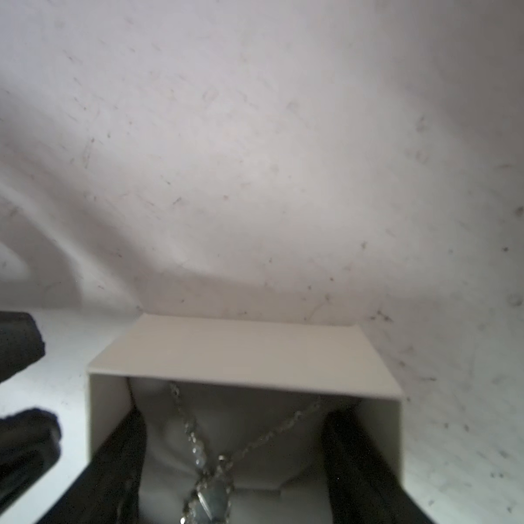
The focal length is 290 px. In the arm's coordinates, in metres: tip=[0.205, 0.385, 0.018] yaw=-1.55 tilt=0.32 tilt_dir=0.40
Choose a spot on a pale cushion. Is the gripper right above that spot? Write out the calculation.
Pale cushion: at (275, 472)
Spot straight below the gripper: (236, 426)
Offset right in the image ≈ 0.013 m
Offset up in the image ≈ -0.010 m
Image right, in the arm's axes = (cos(yaw), sin(yaw)) = (cos(-1.55), sin(-1.55)) = (0.021, -1.000)
Image up, in the arm's axes = (-sin(yaw), cos(yaw)) = (1.000, 0.021)
Move = offset right * image right + offset up * image up = 0.013 * (0.021, -1.000) + (-0.010) * (1.000, 0.021) = (-0.010, -0.013) m
Goal = tip + move = (0.205, 0.385) + (-0.010, -0.013) = (0.195, 0.372) m
Length of the move = sqrt((-0.010)^2 + (-0.013)^2) = 0.016 m
Lined up (within 0.02 m)? 0.016 < 0.02, so yes
